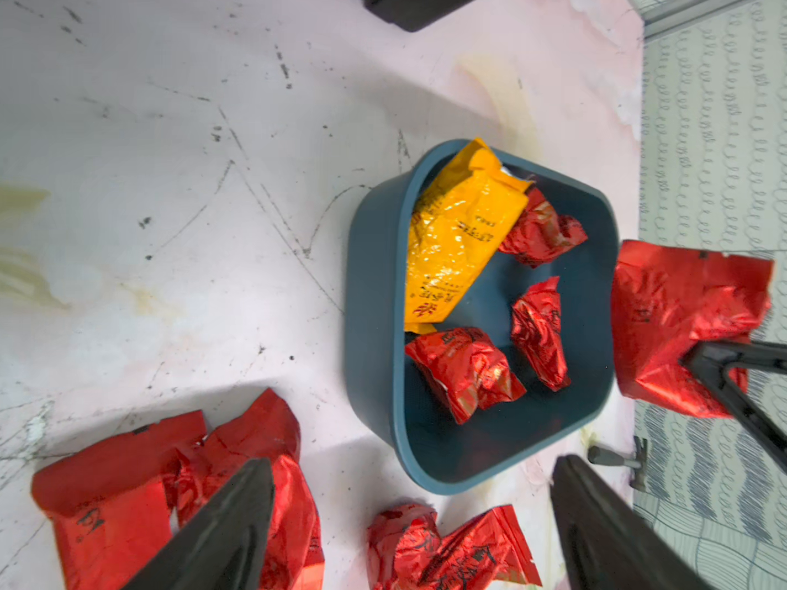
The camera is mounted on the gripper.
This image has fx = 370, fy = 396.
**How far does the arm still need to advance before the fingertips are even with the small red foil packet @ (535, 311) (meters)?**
0.190 meters

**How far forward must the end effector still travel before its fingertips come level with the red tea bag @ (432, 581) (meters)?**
0.071 meters

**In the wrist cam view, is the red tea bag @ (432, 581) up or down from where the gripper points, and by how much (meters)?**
0.200 meters down

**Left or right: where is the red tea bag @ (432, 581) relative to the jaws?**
Right

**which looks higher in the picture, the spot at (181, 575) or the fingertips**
The fingertips

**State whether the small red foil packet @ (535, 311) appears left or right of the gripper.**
Right

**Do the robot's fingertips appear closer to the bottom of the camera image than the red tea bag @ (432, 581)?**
No

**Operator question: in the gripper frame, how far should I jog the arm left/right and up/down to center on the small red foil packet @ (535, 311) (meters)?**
0.099 meters right / 0.077 meters down

